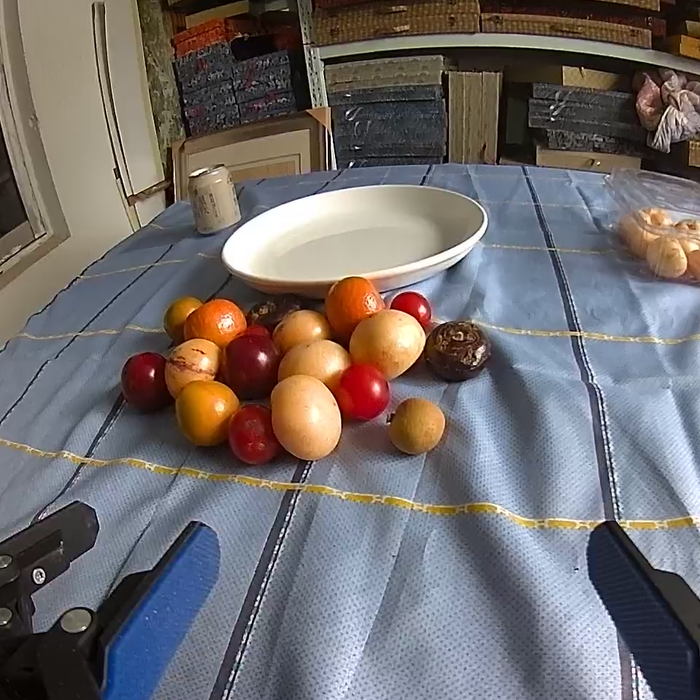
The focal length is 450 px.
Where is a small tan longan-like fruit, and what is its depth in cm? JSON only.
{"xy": [417, 425], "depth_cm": 22.7}
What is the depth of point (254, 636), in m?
0.165
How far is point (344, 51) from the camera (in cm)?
113.0
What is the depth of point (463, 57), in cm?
116.9
